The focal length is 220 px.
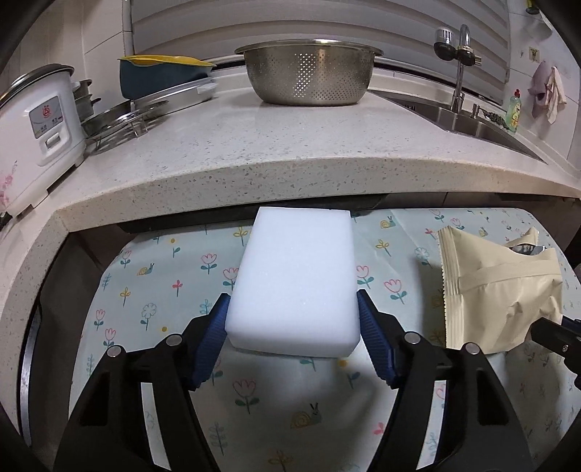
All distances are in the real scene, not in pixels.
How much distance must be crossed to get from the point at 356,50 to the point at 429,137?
179 millimetres

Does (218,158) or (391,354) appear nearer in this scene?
(391,354)

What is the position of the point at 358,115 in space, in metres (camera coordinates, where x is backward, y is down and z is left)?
(-0.285, -0.177, -0.099)

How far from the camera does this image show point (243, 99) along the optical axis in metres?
0.40

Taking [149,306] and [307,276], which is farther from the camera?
[149,306]

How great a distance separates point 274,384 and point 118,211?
0.703ft

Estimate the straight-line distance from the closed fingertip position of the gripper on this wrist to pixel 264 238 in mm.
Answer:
39

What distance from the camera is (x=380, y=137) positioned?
0.21 metres

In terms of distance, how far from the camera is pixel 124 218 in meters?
0.19

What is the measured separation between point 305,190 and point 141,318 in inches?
7.27

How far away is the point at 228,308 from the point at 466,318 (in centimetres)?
14.6

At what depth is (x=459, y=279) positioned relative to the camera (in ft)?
0.39

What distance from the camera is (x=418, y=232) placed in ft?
0.67

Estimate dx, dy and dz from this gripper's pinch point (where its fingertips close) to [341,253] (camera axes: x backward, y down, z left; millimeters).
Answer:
(-1, -24, -30)

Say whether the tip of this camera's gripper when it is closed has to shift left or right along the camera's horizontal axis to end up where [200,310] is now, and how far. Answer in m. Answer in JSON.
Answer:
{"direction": "left", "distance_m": 0.071}

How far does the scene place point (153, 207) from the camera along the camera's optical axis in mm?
185

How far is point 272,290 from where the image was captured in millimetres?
114

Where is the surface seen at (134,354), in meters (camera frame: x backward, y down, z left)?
(-0.064, 0.048, 0.063)

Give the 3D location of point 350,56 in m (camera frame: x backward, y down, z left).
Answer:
(-0.255, -0.278, -0.092)

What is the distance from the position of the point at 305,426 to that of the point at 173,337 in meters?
0.09

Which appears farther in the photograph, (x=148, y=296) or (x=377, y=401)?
(x=148, y=296)

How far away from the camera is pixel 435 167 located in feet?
0.62

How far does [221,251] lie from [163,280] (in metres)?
0.06

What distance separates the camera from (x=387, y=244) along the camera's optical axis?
19.7 centimetres

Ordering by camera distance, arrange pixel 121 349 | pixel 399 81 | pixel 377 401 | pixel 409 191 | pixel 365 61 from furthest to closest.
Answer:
pixel 399 81, pixel 365 61, pixel 409 191, pixel 377 401, pixel 121 349

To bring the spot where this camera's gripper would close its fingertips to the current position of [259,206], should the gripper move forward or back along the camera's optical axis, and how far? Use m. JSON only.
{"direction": "forward", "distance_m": 0.075}

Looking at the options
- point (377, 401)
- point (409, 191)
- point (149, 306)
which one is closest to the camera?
point (377, 401)
